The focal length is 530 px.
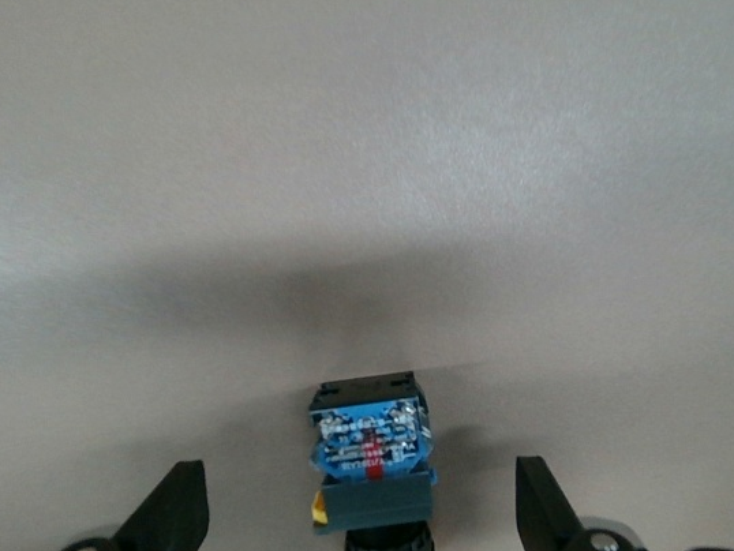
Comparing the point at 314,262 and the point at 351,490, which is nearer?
the point at 351,490

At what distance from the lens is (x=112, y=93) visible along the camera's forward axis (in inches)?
6.87

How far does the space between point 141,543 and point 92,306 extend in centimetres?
9.2

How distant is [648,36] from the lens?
0.16m

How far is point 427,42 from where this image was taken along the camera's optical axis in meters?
0.17

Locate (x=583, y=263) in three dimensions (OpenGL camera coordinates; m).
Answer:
(0.073, 0.004, -0.173)

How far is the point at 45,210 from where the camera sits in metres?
0.18

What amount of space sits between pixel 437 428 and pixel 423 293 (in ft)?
0.15

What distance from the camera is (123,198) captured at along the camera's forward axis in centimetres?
17.8

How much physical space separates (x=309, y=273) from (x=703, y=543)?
170 millimetres

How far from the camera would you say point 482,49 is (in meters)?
0.17

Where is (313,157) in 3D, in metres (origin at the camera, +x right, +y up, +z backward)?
(-0.017, 0.039, -0.174)

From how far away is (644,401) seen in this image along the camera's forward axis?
0.18 meters

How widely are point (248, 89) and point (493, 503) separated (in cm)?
16.3

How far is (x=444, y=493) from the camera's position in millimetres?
184

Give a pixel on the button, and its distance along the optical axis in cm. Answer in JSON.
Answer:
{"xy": [373, 472], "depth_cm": 15.4}
